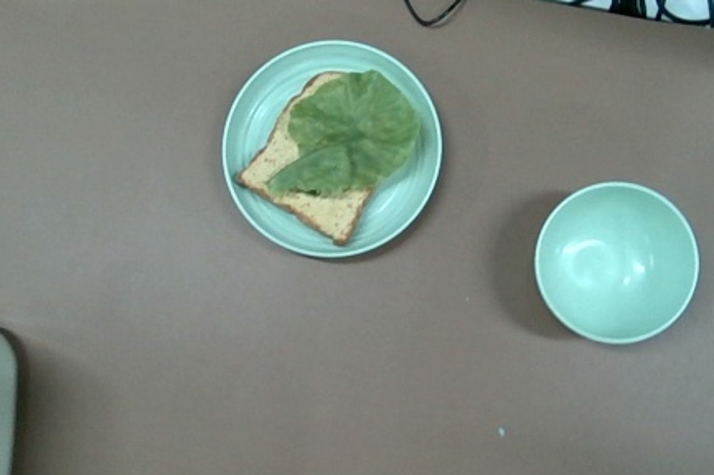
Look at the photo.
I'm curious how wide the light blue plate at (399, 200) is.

19.9 centimetres

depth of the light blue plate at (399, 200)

58.6 centimetres

